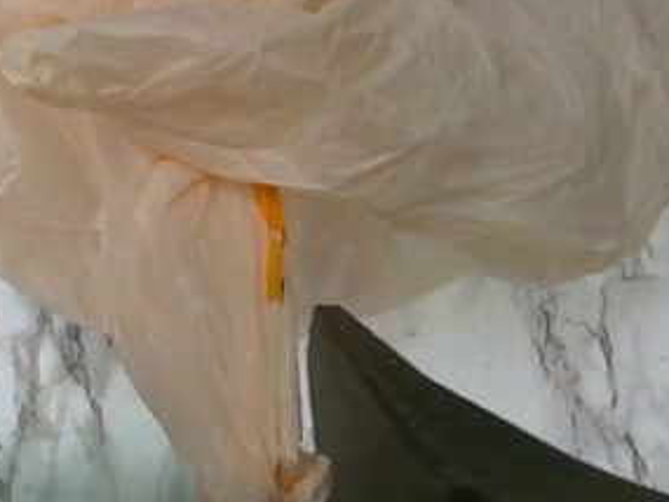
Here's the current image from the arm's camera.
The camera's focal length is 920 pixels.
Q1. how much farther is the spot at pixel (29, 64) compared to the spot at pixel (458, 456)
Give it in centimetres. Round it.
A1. 3 centimetres more distance.

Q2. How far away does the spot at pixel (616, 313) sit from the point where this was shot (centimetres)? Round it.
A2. I'd say 38 centimetres.

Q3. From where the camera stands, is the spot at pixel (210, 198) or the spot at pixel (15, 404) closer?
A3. The spot at pixel (210, 198) is nearer the lens.

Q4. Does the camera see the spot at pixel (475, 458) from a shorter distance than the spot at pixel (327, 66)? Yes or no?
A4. yes

